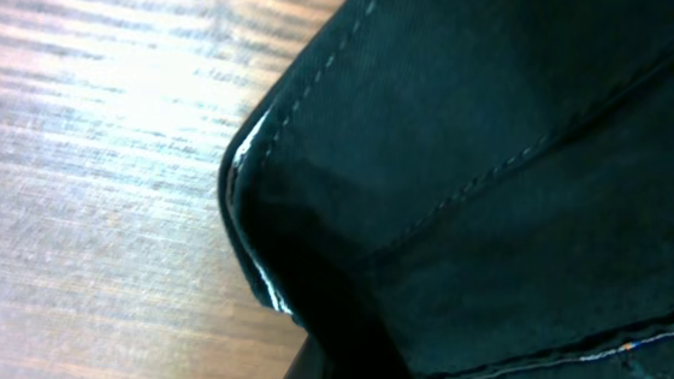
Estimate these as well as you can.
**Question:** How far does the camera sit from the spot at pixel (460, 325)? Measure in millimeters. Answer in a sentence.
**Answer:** The spot at pixel (460, 325) lies at roughly 92 millimetres from the camera.

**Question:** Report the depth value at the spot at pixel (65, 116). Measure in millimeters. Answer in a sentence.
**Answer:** The estimated depth of the spot at pixel (65, 116) from the camera is 74 millimetres.

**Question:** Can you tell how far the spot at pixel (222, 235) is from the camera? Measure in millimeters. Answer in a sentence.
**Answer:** The distance between the lens and the spot at pixel (222, 235) is 93 millimetres.

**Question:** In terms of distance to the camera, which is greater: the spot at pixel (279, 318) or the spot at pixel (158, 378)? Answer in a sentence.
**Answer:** In terms of distance to the camera, between the spot at pixel (279, 318) and the spot at pixel (158, 378) the larger belongs to the spot at pixel (158, 378).

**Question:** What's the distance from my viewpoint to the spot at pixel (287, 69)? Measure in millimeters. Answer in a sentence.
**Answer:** The z-distance from the camera to the spot at pixel (287, 69) is 63 millimetres.

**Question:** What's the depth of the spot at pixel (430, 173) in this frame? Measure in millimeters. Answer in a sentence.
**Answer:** From the lens, the spot at pixel (430, 173) is about 74 millimetres away.

